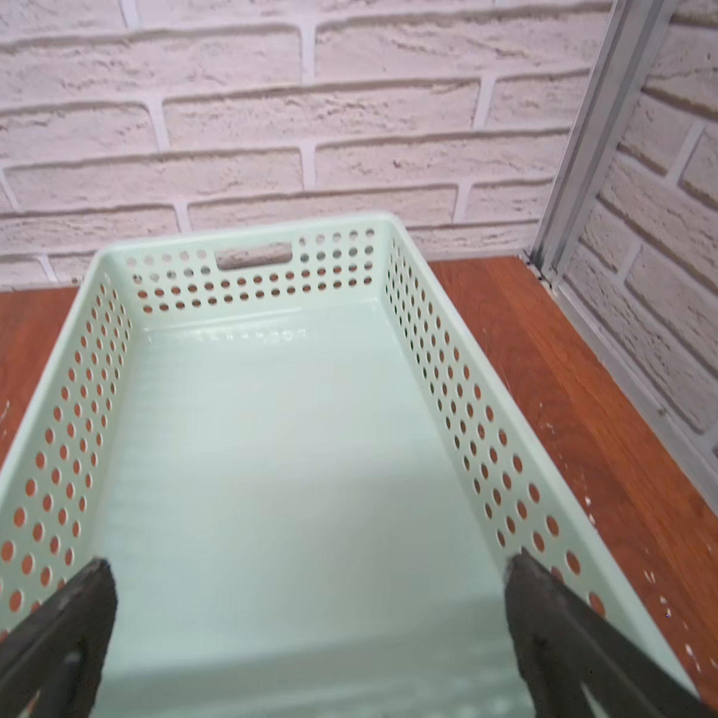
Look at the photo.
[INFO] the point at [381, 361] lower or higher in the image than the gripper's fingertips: Higher
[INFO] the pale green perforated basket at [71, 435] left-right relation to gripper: Left
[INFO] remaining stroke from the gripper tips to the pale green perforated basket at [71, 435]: 14.1 cm
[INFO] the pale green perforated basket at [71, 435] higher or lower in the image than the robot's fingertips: Higher
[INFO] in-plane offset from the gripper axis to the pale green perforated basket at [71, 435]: 15.8 cm to the left, 6.6 cm down
